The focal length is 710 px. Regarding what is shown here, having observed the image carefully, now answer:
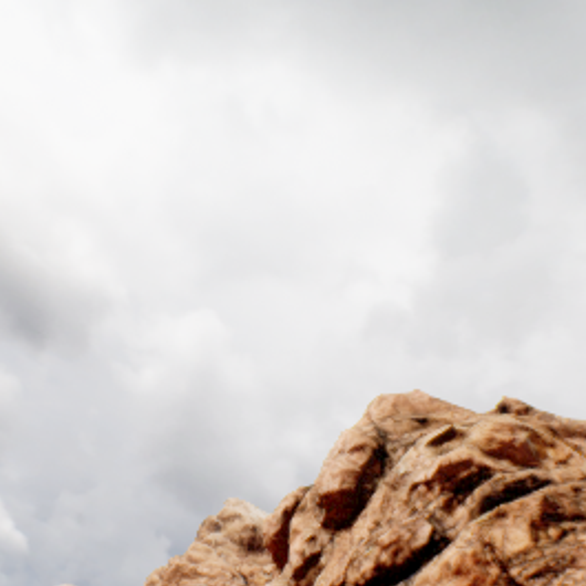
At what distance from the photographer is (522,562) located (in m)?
22.1

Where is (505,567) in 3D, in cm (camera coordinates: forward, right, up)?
(2192, 637, -865)

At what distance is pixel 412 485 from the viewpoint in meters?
24.9

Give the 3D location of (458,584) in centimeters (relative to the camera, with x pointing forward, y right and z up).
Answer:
(2138, 488, -904)

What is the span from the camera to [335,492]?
1019 inches

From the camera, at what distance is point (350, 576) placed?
77.7ft

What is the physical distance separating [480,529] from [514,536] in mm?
1138

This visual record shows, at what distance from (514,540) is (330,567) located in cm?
630

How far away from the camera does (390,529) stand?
23705 mm

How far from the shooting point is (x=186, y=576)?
252 feet

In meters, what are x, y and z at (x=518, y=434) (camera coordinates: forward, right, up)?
(27.30, 8.29, -5.64)

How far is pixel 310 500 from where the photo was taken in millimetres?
27941

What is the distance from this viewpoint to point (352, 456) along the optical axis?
2675cm

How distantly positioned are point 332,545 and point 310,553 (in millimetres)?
878

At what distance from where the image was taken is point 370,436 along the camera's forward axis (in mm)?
27789
